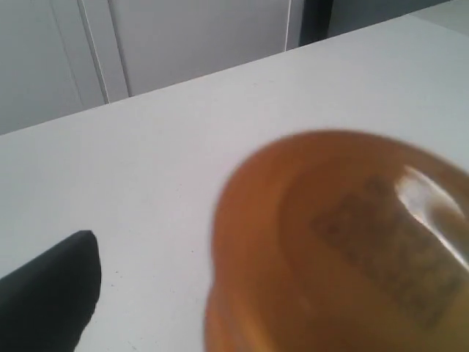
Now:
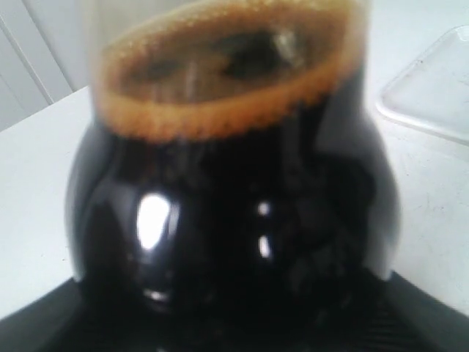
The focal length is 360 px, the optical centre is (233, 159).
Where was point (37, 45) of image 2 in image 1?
[105, 16]
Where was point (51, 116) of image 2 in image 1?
[119, 115]
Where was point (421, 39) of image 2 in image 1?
out of view
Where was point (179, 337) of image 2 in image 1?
on the gripper
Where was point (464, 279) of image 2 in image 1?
out of view
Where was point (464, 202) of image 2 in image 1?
out of view
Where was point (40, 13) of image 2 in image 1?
out of view
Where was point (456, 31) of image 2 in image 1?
out of view
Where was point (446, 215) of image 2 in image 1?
out of view
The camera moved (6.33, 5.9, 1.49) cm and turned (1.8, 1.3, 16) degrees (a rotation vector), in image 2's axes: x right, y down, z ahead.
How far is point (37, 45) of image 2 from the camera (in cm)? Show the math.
In image 1: (105, 16)
Lens distortion: small
With the camera's turn undone = (105, 16) rotated by (-1.8, -1.3, -16) degrees = (64, 69)
Shift in x = 64 − 37 = 27 px
Pixels from centre = 64 − 233 = -169 px
Depth = (focal length × move right − pixels from centre × move ahead) / shift = (360 × 6.33 − (-169) × 1.49) / 27 = (2278.8 − (-251.81)) / 27 = 2530.61 / 27 = 93.7 cm
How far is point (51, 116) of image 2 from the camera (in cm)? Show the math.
In image 1: (119, 115)
Lens distortion: small
With the camera's turn undone = (119, 115) rotated by (-1.8, -1.3, -16) degrees = (104, 160)
Shift in x = 104 − 51 = 53 px
Pixels from centre = 104 − 233 = -129 px
Depth = (focal length × move right − pixels from centre × move ahead) / shift = (360 × 6.33 − (-129) × 1.49) / 53 = (2278.8 − (-192.21)) / 53 = 2471.01 / 53 = 46.6 cm
